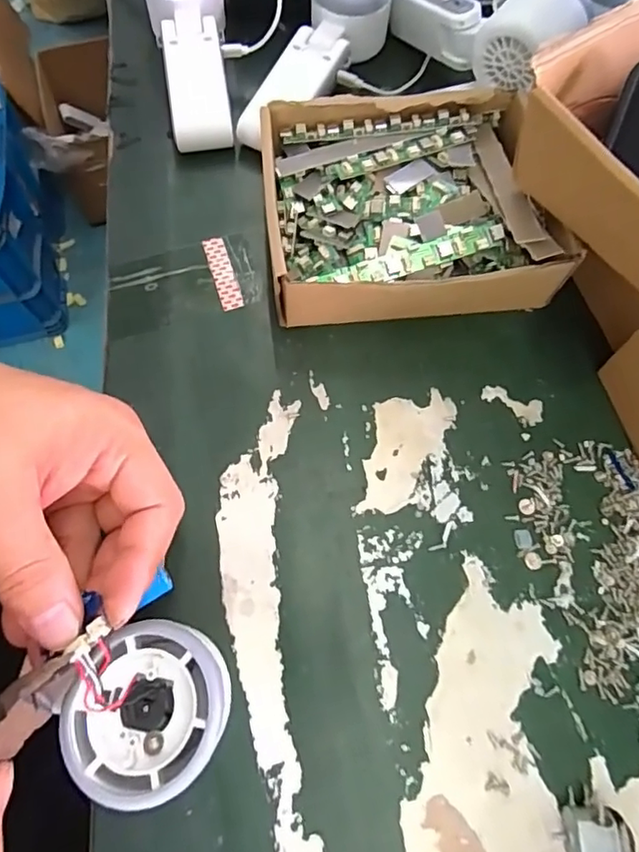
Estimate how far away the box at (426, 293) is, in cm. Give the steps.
Edges: (267, 242), (580, 244)
Real size ≈ 18.9 cm
Size in pixels = √((580 − 267)² + (244 − 242)²) = 313 px
Focal length ≈ 560 px
Distance from the camera = focal length × real size / size in pixels = 560 × 18.9 / 313 = 33.8 cm
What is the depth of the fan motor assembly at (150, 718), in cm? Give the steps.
Edges: (146, 619), (144, 810)
Real size ≈ 7.0 cm
Size in pixels = √((146 − 144)² + (810 − 619)²) = 191 px
Distance from the camera = focal length × real size / size in pixels = 560 × 7.0 / 191 = 20.5 cm
